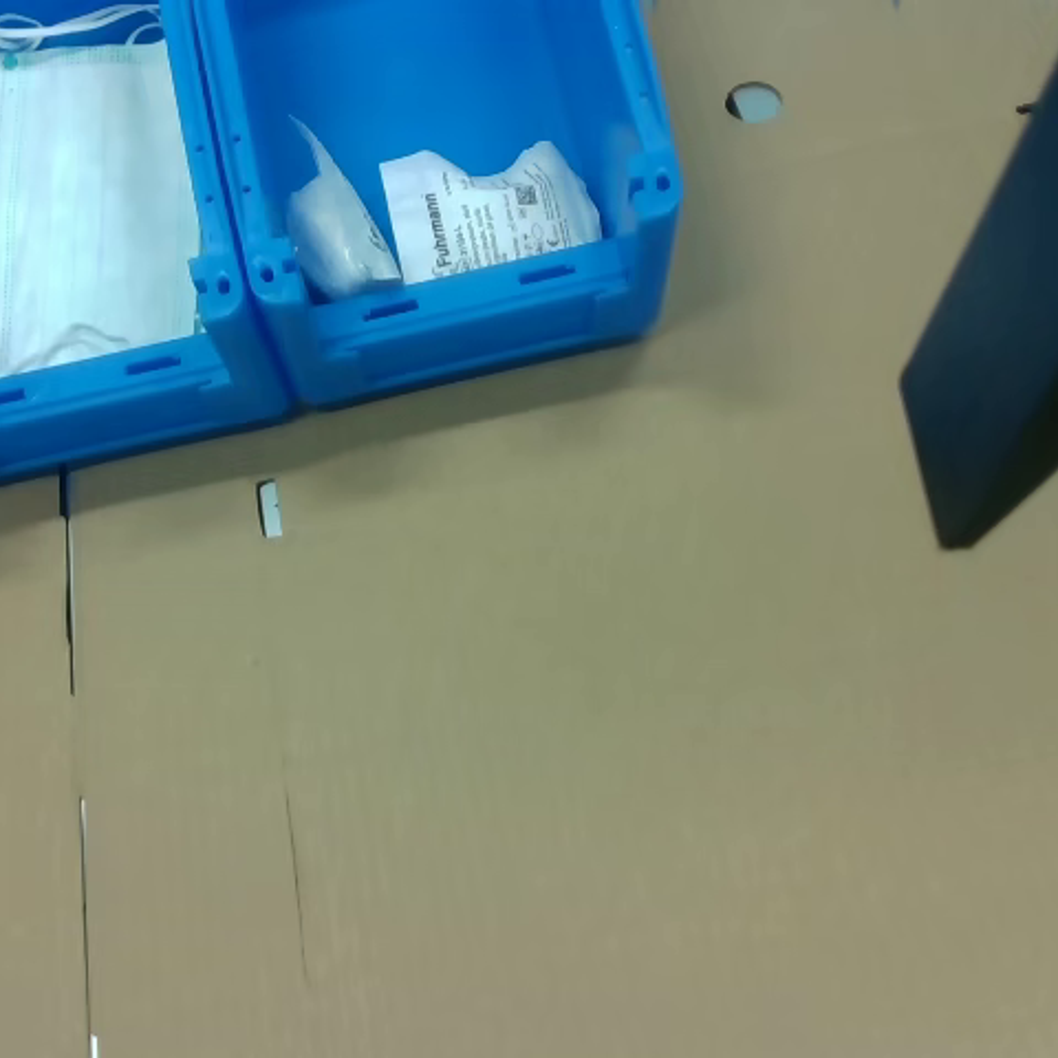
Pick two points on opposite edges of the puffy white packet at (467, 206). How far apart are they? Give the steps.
Real span ≈ 7.8 cm
Endpoints: (393, 223), (583, 181)
Span in pixels = √((583 - 393)² + (223 - 181)²) = 195 px
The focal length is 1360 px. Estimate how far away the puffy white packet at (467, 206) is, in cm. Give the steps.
Depth = focal length · real span / span in pixels = 1360 · 7.8 / 195 = 54.4 cm
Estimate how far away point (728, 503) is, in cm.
51.2
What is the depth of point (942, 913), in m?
0.428
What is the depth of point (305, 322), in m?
0.476
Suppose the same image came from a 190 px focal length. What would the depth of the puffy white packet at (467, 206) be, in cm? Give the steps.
Depth = focal length · real span / span in pixels = 190 · 7.8 / 195 = 7.6 cm
